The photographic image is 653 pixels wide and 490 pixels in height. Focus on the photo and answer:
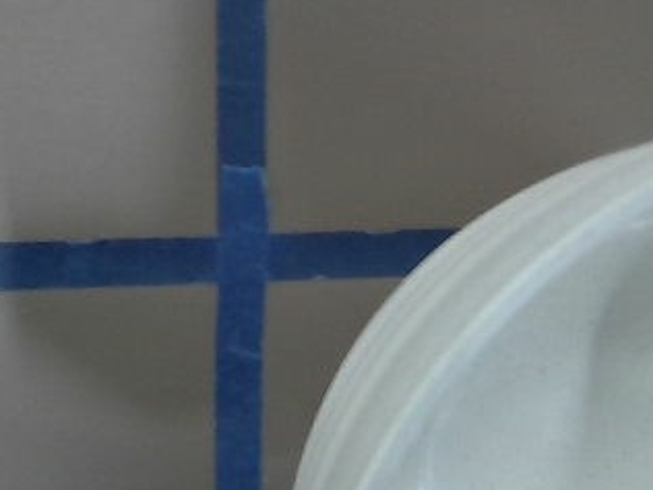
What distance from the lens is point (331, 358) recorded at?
20.1 cm

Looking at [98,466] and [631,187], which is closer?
[631,187]

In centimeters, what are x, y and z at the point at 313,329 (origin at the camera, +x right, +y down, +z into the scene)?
(-0.3, 1.7, 19.9)

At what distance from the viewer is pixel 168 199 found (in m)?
0.189

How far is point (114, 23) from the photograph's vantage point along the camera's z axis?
0.596 ft

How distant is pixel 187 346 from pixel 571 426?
76 mm

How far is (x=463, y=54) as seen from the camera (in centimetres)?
19.4

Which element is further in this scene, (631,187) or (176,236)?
(176,236)

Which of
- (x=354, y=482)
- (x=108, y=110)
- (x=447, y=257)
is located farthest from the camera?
(x=108, y=110)

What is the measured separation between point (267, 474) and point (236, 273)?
0.145 feet

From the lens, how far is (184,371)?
0.196 metres

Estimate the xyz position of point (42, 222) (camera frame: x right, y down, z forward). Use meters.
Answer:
(-0.057, -0.005, 0.186)

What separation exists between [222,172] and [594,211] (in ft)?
0.248

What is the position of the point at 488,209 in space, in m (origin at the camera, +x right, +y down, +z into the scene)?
(0.033, -0.007, 0.201)

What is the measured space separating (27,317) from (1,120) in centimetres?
4.0

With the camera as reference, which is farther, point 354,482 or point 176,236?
point 176,236

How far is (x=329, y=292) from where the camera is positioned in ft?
0.649

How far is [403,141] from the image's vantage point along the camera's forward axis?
195 mm

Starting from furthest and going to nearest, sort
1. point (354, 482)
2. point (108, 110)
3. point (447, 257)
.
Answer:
point (108, 110), point (447, 257), point (354, 482)

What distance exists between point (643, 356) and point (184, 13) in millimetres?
108

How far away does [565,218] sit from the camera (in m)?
0.146

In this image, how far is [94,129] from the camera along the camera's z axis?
18.5 centimetres
